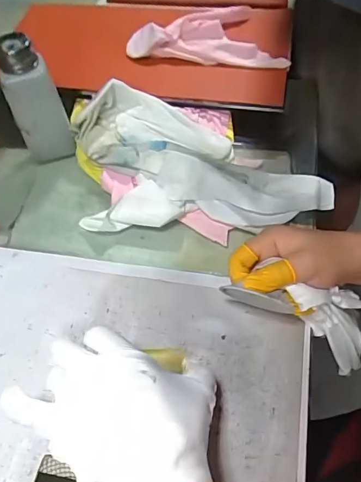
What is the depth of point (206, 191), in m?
0.413
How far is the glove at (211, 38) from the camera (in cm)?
54.3
